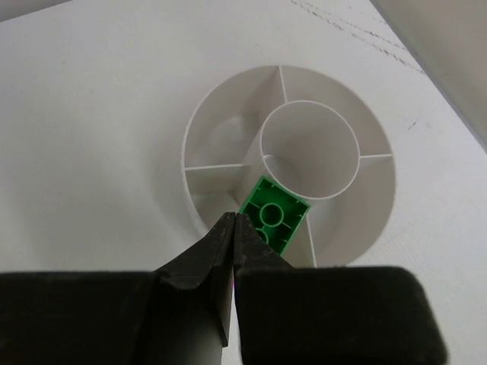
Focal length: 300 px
Is it more than 21 cm in a straight line from the gripper's fingertips to the round white divided dish at [286, 123]? Yes or no?
No.

Along the image's horizontal axis, which side of the small green lego at [276, 212] do the jaws fall on?
Left.

is the round white divided dish at [286, 123] down or up from the small green lego at [276, 212] in the photo? one word answer
Up.

